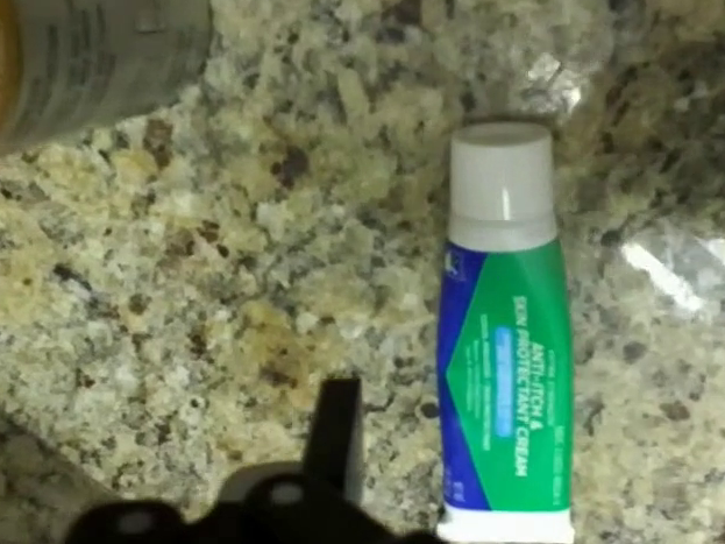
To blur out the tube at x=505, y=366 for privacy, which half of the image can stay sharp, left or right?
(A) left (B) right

(A) left

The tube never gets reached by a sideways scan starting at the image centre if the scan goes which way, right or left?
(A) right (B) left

(B) left

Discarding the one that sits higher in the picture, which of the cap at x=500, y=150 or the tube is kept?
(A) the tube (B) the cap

(A) the tube

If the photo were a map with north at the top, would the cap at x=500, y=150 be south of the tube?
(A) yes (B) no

(B) no

